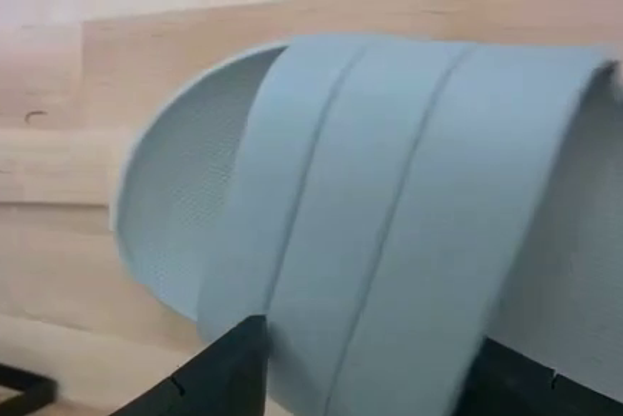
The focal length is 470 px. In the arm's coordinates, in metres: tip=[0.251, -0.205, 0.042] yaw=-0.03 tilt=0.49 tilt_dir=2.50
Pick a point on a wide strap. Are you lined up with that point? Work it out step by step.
Wide strap: pixel (358, 215)
Where the gripper would land: (358, 334)
Error right in the picture ≈ 0.004 m
Error up in the picture ≈ 0.028 m
Picture right, in the arm's axes = (cos(yaw), sin(yaw)) = (cos(-0.03), sin(-0.03)) = (1.000, -0.030)
Picture up, in the arm's axes = (-sin(yaw), cos(yaw)) = (0.030, 1.000)
Move = error right * picture right + error up * picture up = 0.004 * (1.000, -0.030) + 0.028 * (0.030, 1.000) = (0.005, 0.028) m
Goal = tip + move = (0.251, -0.205) + (0.005, 0.028) = (0.256, -0.177) m
Distance to move = sqrt(0.005^2 + 0.028^2) = 0.028 m
Lined up (within 0.02 m)? 0.028 >= 0.02, so no
